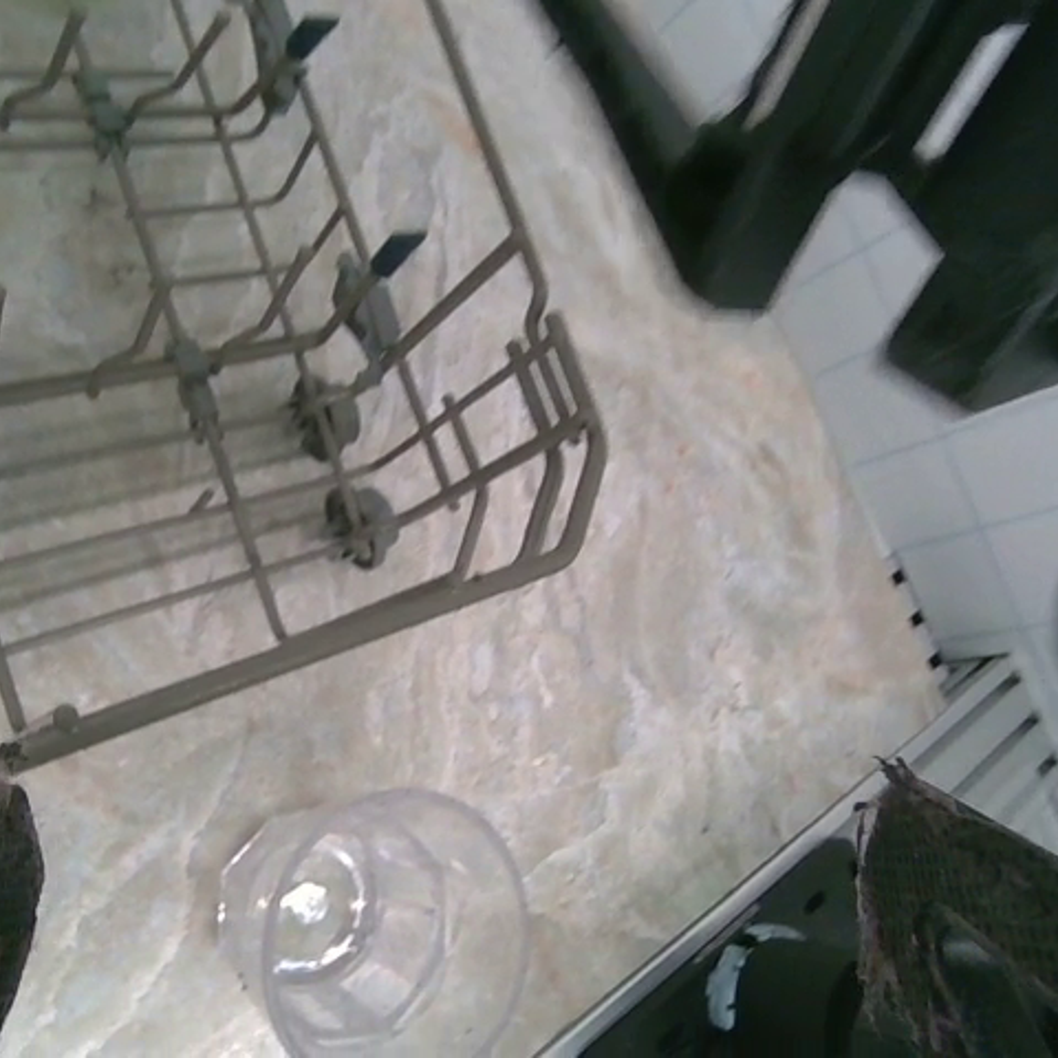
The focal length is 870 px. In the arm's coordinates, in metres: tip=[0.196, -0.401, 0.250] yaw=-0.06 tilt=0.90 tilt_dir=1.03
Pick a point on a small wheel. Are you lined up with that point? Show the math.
Small wheel: at (369, 549)
Going straight down, the gripper lands at: (104, 806)
Offset right in the image ≈ 0.084 m
Offset up in the image ≈ 0.094 m
Image right, in the arm's axes = (cos(yaw), sin(yaw)) = (cos(-0.06), sin(-0.06)) = (0.998, -0.060)
Image up, in the arm's axes = (-sin(yaw), cos(yaw)) = (0.060, 0.998)
Move = offset right · image right + offset up · image up = 0.084 · (0.998, -0.060) + 0.094 · (0.060, 0.998) = (0.089, 0.089) m
New position = tip + move = (0.196, -0.401) + (0.089, 0.089) = (0.285, -0.312) m
Distance to move = √(0.089² + 0.089²) = 0.126 m
Lined up (within 0.02 m)? 0.126 ≥ 0.02, so no
